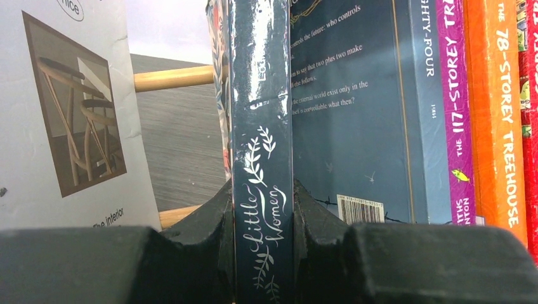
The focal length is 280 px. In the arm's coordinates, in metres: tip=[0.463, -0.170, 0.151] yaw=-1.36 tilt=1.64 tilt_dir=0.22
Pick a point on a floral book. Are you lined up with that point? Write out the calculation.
Floral book: pixel (249, 22)
Spot straight below the gripper: (264, 186)
Error right in the image ≈ -0.008 m
Error up in the image ≈ 0.005 m
Image right, in the arm's axes = (cos(yaw), sin(yaw)) = (cos(-1.36), sin(-1.36)) = (0.209, -0.978)
Image up, in the arm's axes = (-sin(yaw), cos(yaw)) = (0.978, 0.209)
Move = error right × image right + error up × image up = -0.008 × (0.209, -0.978) + 0.005 × (0.978, 0.209) = (0.003, 0.009) m
Goal = tip + move = (0.463, -0.170) + (0.003, 0.009) = (0.466, -0.161) m
Length of the move = √(0.003² + 0.009²) = 0.009 m
Lined up (within 0.02 m)? 0.009 < 0.02, so yes
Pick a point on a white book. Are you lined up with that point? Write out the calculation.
White book: pixel (75, 182)
Spot straight below the gripper: (264, 186)
Error right in the image ≈ -0.087 m
Error up in the image ≈ -0.014 m
Image right, in the arm's axes = (cos(yaw), sin(yaw)) = (cos(-1.36), sin(-1.36)) = (0.209, -0.978)
Image up, in the arm's axes = (-sin(yaw), cos(yaw)) = (0.978, 0.209)
Move = error right × image right + error up × image up = -0.087 × (0.209, -0.978) + (-0.014) × (0.978, 0.209) = (-0.032, 0.082) m
Goal = tip + move = (0.463, -0.170) + (-0.032, 0.082) = (0.431, -0.088) m
Length of the move = √((-0.032)² + 0.082²) = 0.088 m
Lined up (within 0.02 m)? 0.088 ≥ 0.02, so no
